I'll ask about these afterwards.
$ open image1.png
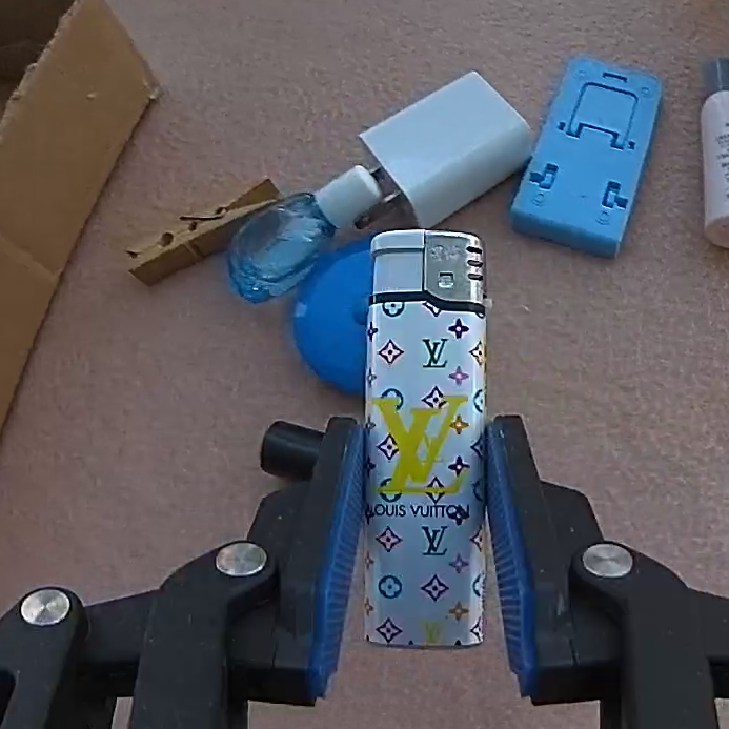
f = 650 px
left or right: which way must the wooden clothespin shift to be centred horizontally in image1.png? right
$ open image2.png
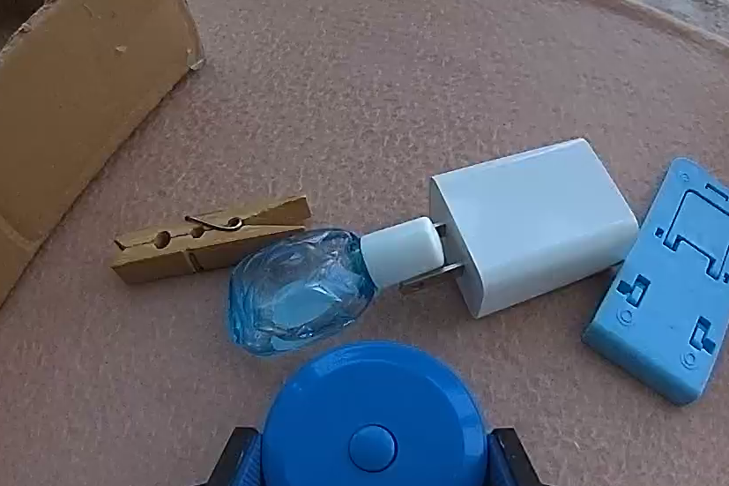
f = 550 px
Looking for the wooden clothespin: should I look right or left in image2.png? left
